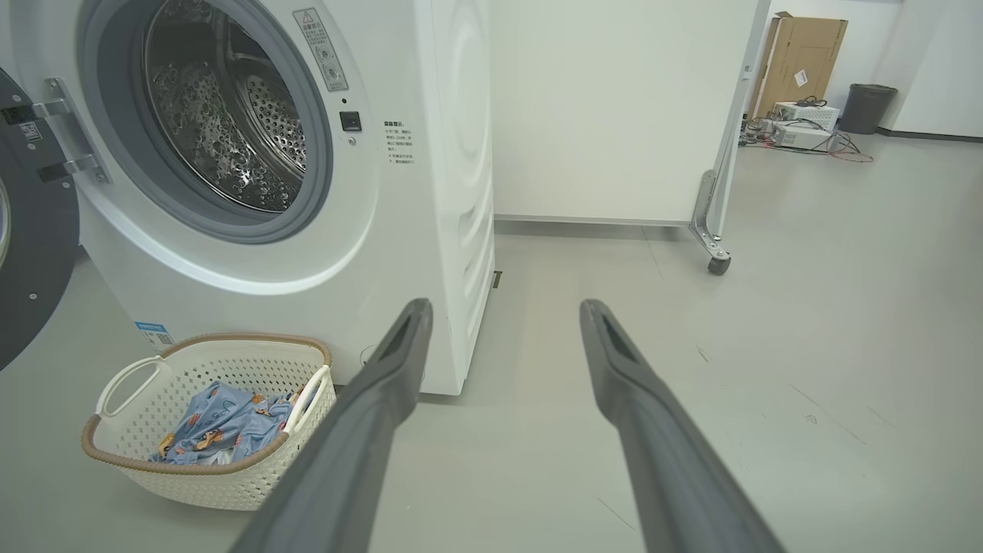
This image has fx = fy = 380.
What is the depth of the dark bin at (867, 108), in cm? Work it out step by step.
Real size ≈ 28.1 cm
Opposite edges: (860, 133), (875, 85)
Size in pixels = √((875 - 860)² + (133 - 85)²) = 50 px
Depth = focal length · real size / size in pixels = 380 · 28.1 / 50 = 213.6 cm
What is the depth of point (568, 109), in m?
0.96
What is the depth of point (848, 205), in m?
1.35
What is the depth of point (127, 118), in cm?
48.0
